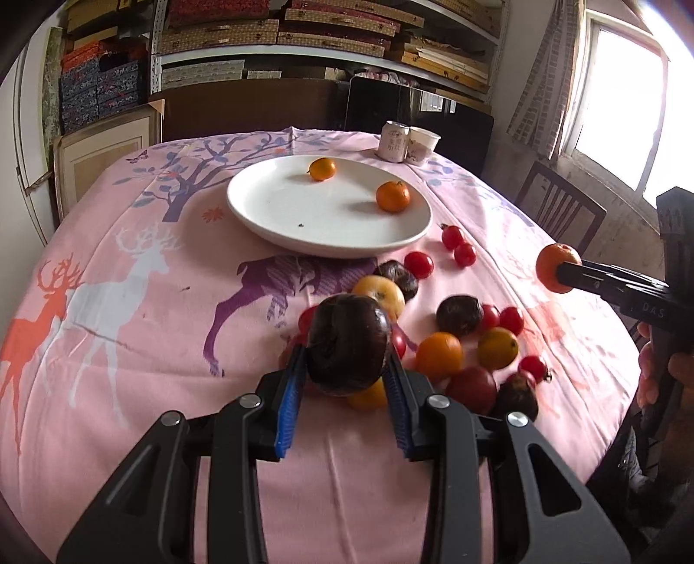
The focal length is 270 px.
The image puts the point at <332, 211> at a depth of 332mm.
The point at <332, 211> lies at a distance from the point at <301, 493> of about 303mm.
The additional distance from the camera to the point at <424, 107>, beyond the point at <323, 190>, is 749mm.
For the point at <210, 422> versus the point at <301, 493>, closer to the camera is the point at <210, 422>.
